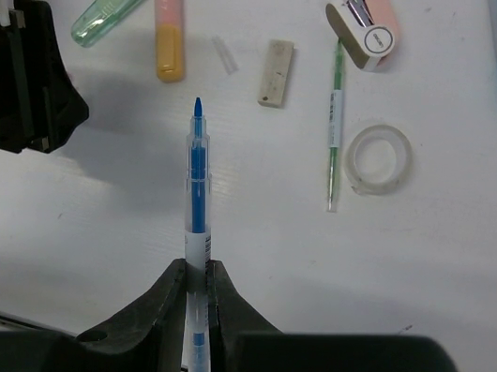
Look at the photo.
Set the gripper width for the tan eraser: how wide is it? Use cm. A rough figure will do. 2 cm
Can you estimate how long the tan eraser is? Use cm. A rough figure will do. 6 cm
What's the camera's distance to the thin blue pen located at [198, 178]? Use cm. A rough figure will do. 13 cm
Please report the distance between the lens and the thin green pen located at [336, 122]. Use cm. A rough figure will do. 31 cm
